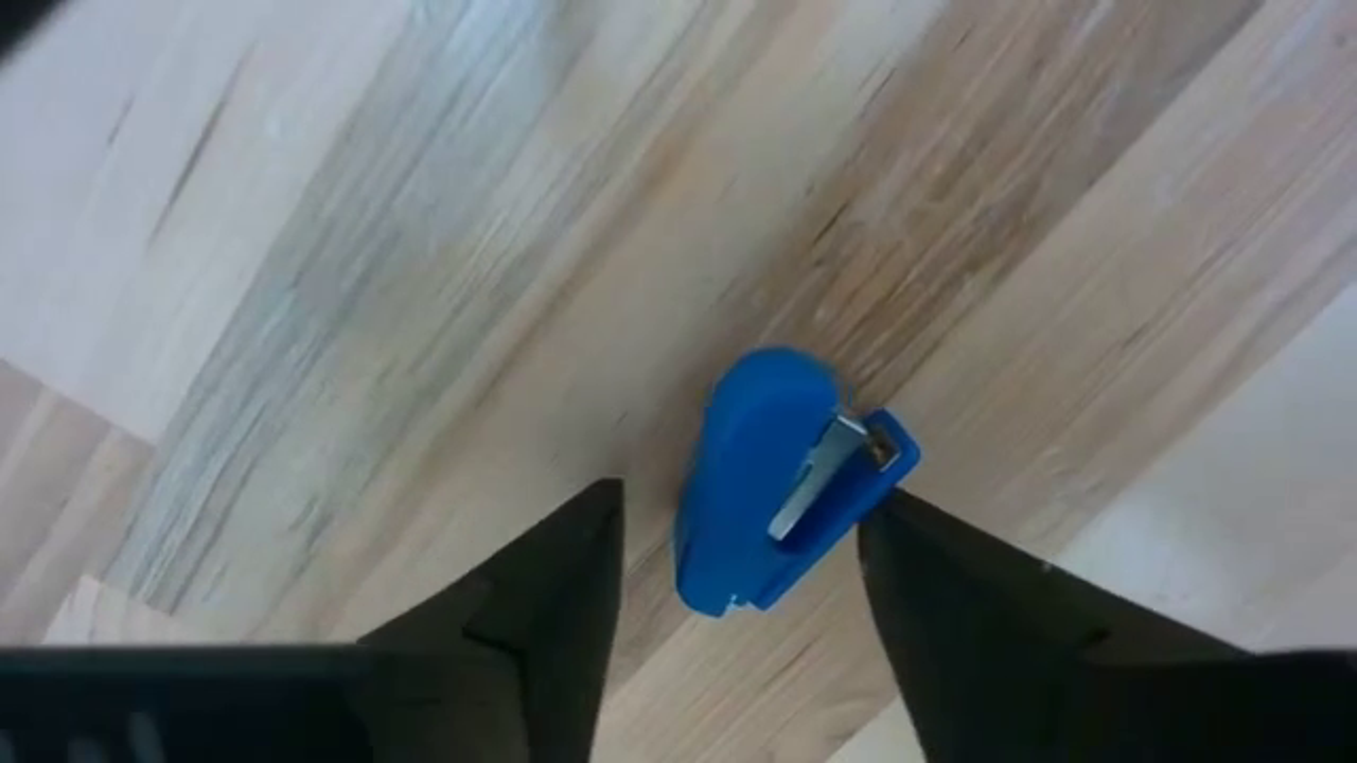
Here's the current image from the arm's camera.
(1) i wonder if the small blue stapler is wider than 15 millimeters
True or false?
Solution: true
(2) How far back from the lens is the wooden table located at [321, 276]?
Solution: 101 millimeters
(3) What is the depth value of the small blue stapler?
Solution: 99 millimeters
